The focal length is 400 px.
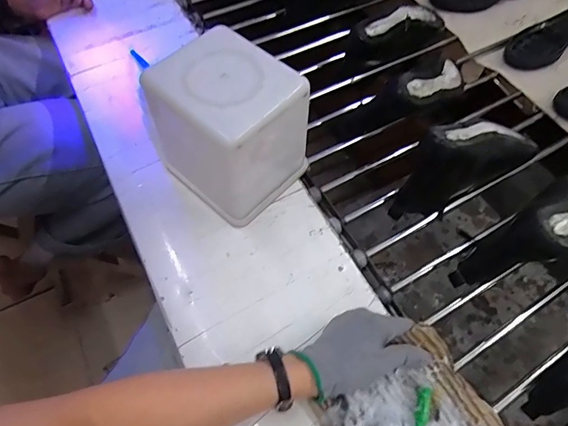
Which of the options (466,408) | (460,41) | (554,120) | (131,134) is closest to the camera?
(466,408)

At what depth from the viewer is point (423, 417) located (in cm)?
39.0

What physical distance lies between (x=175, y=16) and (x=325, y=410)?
0.693 metres

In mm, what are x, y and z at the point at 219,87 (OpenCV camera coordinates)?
(-67, -131, 420)

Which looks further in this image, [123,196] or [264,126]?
[123,196]

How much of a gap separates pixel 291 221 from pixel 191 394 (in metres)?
0.251

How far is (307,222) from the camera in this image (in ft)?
1.715

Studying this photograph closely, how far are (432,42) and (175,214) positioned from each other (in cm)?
56.9

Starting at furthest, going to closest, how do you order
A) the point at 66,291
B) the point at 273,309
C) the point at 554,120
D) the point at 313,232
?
the point at 66,291
the point at 554,120
the point at 313,232
the point at 273,309

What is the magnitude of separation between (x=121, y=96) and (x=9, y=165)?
0.743 ft

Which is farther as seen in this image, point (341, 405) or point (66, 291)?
point (66, 291)

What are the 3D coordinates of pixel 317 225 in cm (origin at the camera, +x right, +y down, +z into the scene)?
(4.3, 1.6, 52.0)

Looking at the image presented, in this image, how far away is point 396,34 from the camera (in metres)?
0.698

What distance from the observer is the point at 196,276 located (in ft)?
1.594

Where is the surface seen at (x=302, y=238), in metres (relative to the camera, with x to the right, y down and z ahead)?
(0.023, 0.032, 0.512)

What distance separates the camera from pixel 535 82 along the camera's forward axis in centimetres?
72.1

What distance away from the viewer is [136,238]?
512 mm

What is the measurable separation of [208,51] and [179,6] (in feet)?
1.310

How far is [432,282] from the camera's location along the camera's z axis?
0.689 metres

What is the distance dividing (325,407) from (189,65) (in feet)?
1.273

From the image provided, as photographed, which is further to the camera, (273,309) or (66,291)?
(66,291)

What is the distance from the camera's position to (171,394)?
1.083 ft

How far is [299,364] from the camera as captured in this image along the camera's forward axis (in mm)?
383
